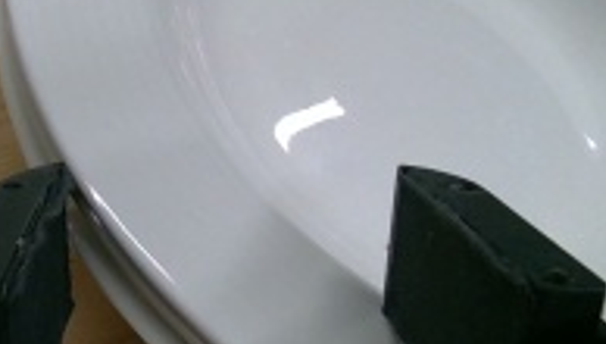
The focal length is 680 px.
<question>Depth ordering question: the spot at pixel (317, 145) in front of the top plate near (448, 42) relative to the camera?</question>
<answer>Yes.</answer>
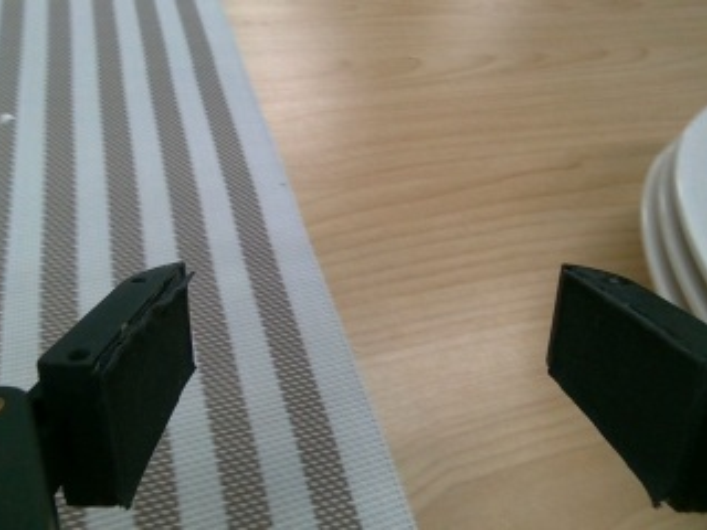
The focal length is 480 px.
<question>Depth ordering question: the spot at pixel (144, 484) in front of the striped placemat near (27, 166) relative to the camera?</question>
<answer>Yes.</answer>
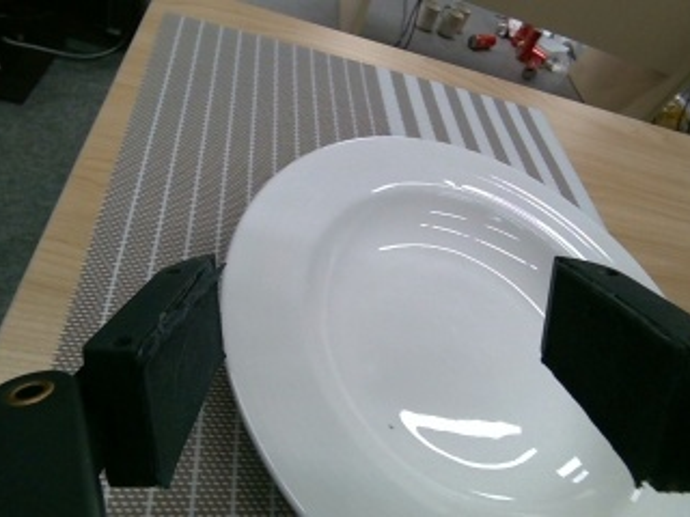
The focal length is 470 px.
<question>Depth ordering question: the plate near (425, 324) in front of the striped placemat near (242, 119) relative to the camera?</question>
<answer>Yes.</answer>
